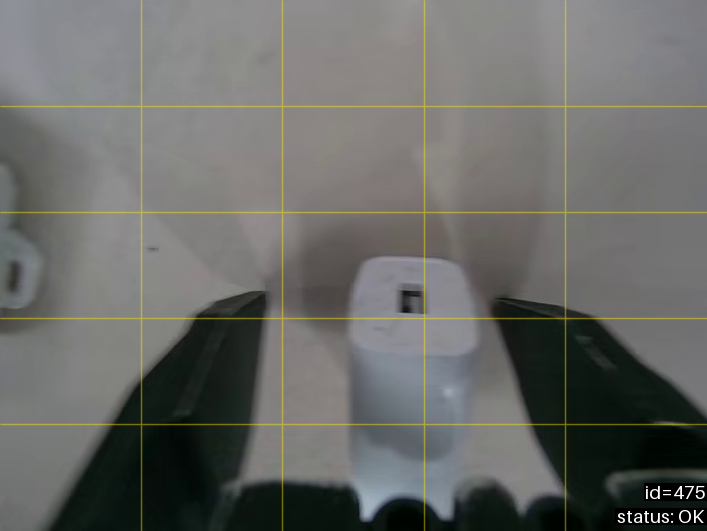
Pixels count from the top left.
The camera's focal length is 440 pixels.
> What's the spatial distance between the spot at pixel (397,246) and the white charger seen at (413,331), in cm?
Somewhere around 3 centimetres.
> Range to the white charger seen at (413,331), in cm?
8 centimetres.
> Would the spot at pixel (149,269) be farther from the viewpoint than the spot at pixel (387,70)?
yes
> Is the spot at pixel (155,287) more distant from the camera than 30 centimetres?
no
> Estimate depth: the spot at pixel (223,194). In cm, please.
The depth is 11 centimetres.
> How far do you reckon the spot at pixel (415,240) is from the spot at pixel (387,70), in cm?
About 4 centimetres apart.
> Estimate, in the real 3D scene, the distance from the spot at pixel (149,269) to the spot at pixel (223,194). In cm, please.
I'd say 3 centimetres.
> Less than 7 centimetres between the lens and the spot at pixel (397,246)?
no
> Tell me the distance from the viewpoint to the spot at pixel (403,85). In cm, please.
Roughly 9 centimetres.
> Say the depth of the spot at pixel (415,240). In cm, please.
The depth is 10 centimetres.
